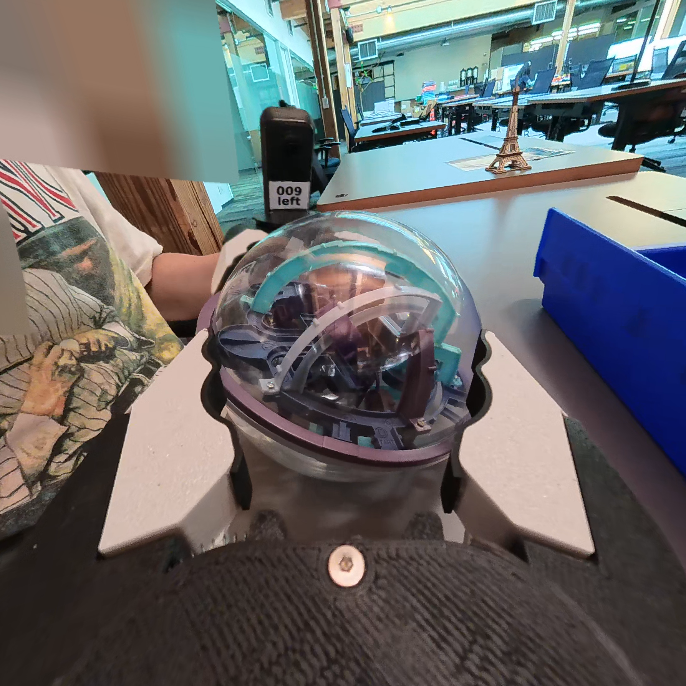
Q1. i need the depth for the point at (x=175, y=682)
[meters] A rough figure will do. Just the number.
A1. 0.04

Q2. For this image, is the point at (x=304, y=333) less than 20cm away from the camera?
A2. yes

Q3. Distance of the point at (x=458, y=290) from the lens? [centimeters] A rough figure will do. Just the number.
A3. 14

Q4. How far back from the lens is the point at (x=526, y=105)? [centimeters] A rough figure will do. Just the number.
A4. 334

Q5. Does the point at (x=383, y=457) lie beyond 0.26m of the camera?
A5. no

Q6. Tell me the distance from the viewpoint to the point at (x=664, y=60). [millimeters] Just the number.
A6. 3915

